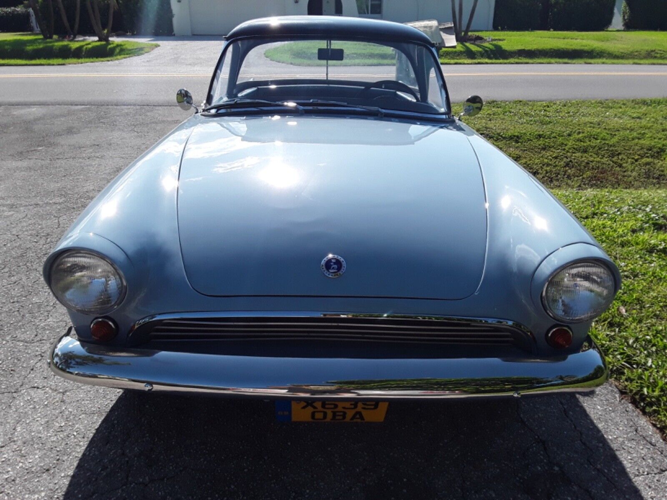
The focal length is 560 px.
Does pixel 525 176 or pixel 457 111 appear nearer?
pixel 525 176

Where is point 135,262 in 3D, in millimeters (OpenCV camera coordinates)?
(-650, 40, 1852)

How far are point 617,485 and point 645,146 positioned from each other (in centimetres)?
531

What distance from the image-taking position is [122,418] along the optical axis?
2344 millimetres

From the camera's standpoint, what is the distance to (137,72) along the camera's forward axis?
12.6 m

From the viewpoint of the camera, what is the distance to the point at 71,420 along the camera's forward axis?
7.63ft

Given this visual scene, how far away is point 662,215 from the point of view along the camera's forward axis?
4.36m

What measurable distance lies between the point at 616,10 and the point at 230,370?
102 ft

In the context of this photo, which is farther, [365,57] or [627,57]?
[627,57]

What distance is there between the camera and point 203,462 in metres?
2.14

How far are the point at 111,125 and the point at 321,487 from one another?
6.69m

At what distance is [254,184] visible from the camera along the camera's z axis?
2219 millimetres

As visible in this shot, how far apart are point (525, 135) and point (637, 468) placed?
5039 mm

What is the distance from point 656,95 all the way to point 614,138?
4.29m

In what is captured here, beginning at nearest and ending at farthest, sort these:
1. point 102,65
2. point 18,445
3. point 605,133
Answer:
point 18,445 < point 605,133 < point 102,65

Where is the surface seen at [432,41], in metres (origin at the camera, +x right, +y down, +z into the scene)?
(0.64, -1.34, 3.62)

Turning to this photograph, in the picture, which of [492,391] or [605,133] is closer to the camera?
[492,391]

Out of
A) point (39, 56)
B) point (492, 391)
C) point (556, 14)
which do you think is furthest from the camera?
point (556, 14)

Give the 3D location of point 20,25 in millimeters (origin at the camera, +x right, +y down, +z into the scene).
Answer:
(-14017, -10044, 25266)

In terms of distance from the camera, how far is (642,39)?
18.8 m

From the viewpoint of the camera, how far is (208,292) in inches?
71.9

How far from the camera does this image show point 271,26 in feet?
11.0

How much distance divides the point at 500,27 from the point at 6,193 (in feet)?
78.8
